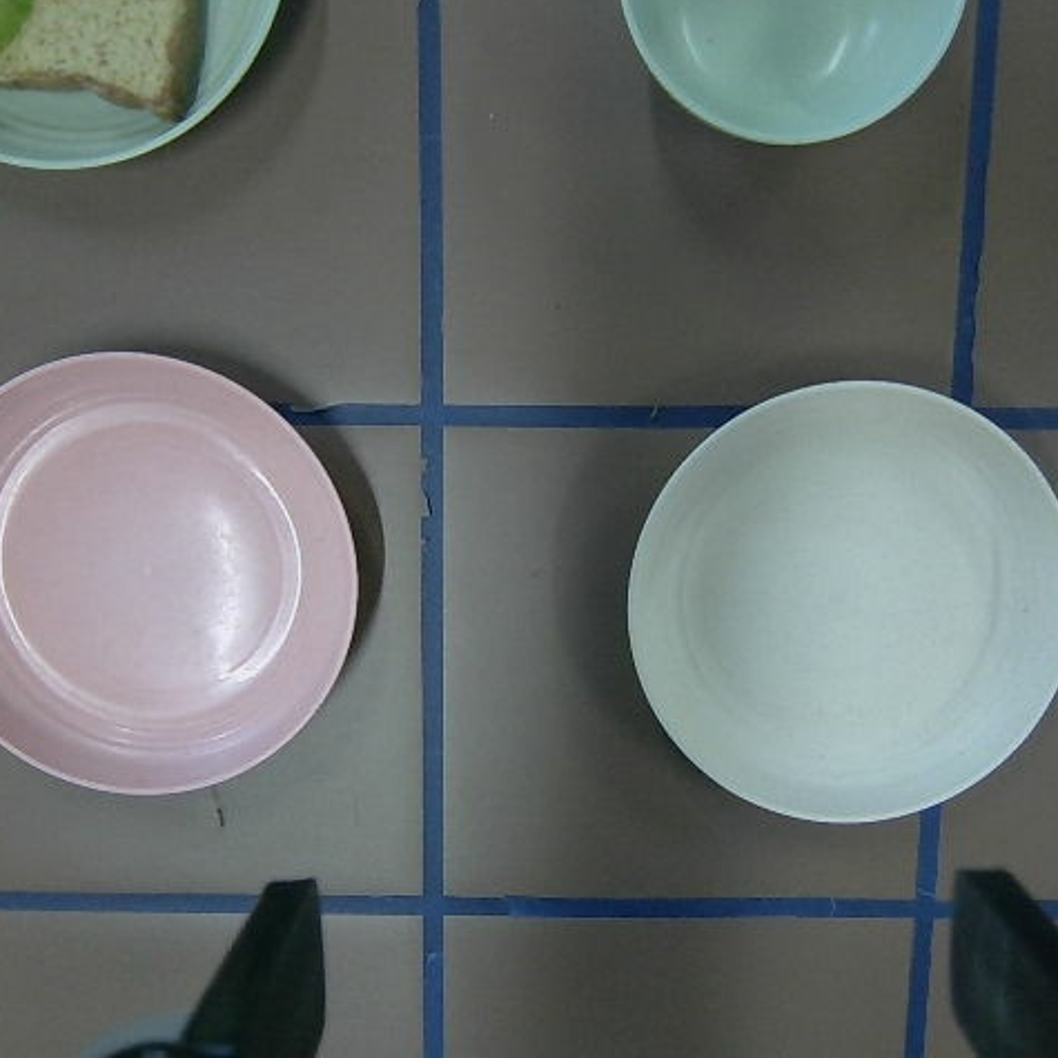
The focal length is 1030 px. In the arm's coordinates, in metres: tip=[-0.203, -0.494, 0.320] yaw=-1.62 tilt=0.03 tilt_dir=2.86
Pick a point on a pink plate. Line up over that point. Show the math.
Pink plate: at (134, 566)
Spot straight below the gripper: (580, 556)
Error right in the image: about -0.211 m
Error up in the image: about -0.002 m
Image right, in the arm's axes = (cos(yaw), sin(yaw)) = (cos(-1.62), sin(-1.62)) = (-0.049, -0.999)
Image up, in the arm's axes = (-sin(yaw), cos(yaw)) = (0.999, -0.049)
Move = error right * image right + error up * image up = -0.211 * (-0.049, -0.999) + (-0.002) * (0.999, -0.049) = (0.008, 0.211) m
Target = tip + move = (-0.203, -0.494) + (0.008, 0.211) = (-0.195, -0.283) m
Distance to move = sqrt(0.008^2 + 0.211^2) = 0.211 m
Lined up before moving (within 0.02 m)? 0.211 >= 0.02, so no
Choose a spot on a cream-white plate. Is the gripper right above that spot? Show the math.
Cream-white plate: at (851, 602)
Spot straight below the gripper: (580, 556)
Error right in the image: about 0.127 m
Error up in the image: about -0.023 m
Image right, in the arm's axes = (cos(yaw), sin(yaw)) = (cos(-1.62), sin(-1.62)) = (-0.049, -0.999)
Image up, in the arm's axes = (-sin(yaw), cos(yaw)) = (0.999, -0.049)
Move = error right * image right + error up * image up = 0.127 * (-0.049, -0.999) + (-0.023) * (0.999, -0.049) = (-0.029, -0.126) m
Target = tip + move = (-0.203, -0.494) + (-0.029, -0.126) = (-0.232, -0.620) m
Distance to move = sqrt((-0.029)^2 + (-0.126)^2) = 0.129 m
Lined up (within 0.02 m)? 0.129 >= 0.02, so no
